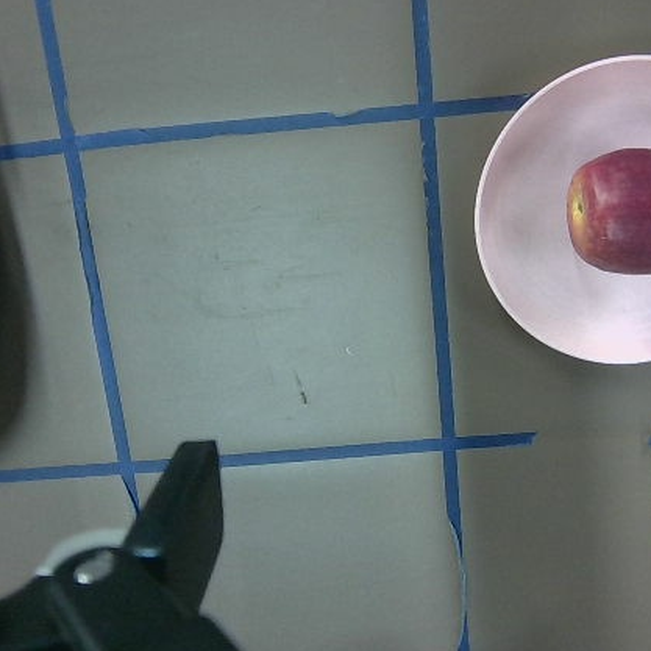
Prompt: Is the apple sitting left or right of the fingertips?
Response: Right.

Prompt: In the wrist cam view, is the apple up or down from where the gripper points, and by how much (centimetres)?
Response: Up by 3.0 cm.

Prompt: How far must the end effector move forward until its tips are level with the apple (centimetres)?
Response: 26.4 cm.

